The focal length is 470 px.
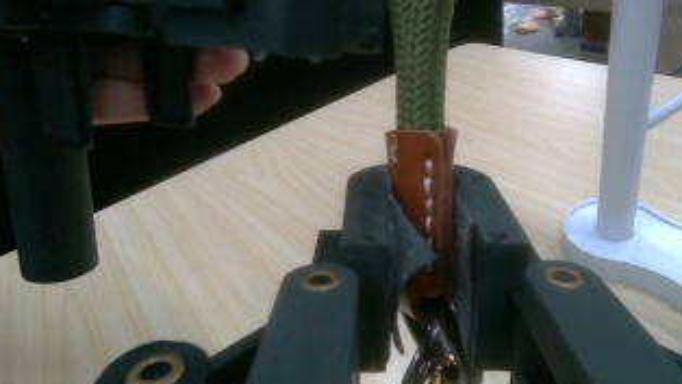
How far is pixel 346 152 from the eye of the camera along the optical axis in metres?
0.43

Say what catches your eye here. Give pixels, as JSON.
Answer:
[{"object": "brown leather band", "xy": [420, 183]}]

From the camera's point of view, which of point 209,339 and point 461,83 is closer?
point 209,339

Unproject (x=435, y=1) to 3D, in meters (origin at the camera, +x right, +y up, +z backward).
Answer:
(0.015, 0.031, -0.075)

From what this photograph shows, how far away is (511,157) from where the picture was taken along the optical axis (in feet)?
1.22

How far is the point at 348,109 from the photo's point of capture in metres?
0.51

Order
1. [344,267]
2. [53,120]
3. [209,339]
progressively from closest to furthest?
[344,267], [53,120], [209,339]

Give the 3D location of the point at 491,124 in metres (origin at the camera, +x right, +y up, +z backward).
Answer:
(0.138, 0.062, -0.421)

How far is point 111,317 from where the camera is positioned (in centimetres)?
31.5

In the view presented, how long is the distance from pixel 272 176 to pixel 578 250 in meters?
0.26

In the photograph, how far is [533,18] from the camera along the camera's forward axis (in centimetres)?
245.6

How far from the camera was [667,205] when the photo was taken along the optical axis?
0.956ft

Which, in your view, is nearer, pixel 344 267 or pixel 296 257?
pixel 344 267

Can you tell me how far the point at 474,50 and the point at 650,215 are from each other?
368 millimetres

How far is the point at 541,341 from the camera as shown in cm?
6.2

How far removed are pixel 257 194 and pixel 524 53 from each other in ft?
1.19

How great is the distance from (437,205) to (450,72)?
0.49 meters

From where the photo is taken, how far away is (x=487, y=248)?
2.82 inches
